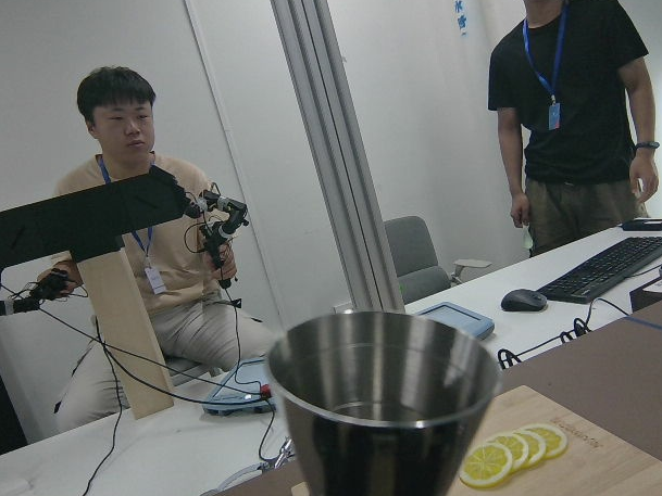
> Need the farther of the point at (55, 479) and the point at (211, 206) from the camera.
The point at (211, 206) lies farther out.
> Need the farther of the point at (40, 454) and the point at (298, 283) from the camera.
The point at (298, 283) lies farther out.
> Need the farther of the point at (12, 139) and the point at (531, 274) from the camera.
The point at (12, 139) lies farther out.
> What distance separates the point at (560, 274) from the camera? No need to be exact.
Estimated at 1.4 meters.
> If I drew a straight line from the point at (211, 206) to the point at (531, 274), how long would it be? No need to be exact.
roughly 0.9 meters
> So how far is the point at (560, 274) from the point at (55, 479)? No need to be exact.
1.3 meters
